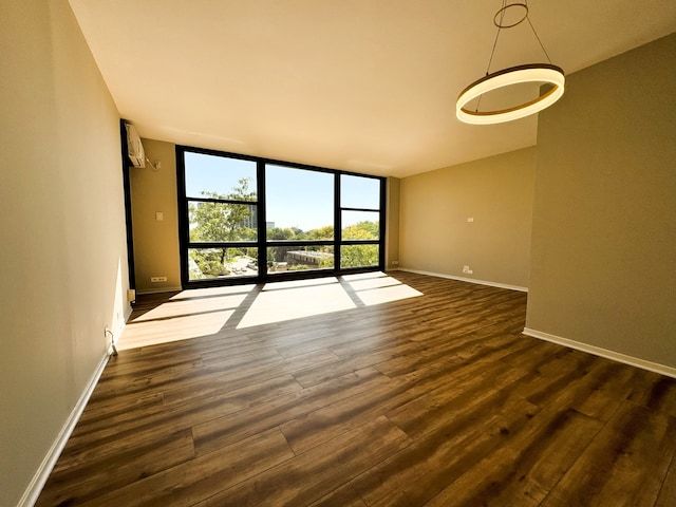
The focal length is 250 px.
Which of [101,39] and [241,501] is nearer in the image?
[241,501]

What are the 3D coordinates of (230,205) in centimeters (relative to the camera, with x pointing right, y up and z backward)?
(-216, 97, -511)

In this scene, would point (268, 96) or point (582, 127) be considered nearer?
point (582, 127)

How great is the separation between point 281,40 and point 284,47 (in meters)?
0.07

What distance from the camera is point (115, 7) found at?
5.98 ft

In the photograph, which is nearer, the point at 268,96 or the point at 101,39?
the point at 101,39

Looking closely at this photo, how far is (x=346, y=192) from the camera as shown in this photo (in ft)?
21.5

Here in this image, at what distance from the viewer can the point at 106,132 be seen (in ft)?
8.82

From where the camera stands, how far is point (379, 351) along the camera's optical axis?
238 centimetres

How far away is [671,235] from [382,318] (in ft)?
8.57

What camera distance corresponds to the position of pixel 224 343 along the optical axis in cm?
252

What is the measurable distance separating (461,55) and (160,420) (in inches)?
142

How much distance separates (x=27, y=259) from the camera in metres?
1.12

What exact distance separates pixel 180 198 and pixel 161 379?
12.3ft

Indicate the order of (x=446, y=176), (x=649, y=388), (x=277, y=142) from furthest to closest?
(x=446, y=176), (x=277, y=142), (x=649, y=388)

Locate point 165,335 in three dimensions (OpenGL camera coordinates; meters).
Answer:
(-1.84, -0.87, -2.70)

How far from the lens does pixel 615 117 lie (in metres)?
2.22

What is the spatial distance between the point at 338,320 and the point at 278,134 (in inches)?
120

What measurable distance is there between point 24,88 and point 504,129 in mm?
4993

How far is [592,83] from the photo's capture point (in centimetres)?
233

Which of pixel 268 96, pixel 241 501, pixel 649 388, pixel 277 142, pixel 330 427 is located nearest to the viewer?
pixel 241 501

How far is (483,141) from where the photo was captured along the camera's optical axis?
4406 millimetres

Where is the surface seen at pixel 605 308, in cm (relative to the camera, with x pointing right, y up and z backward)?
(246, -51, -232)
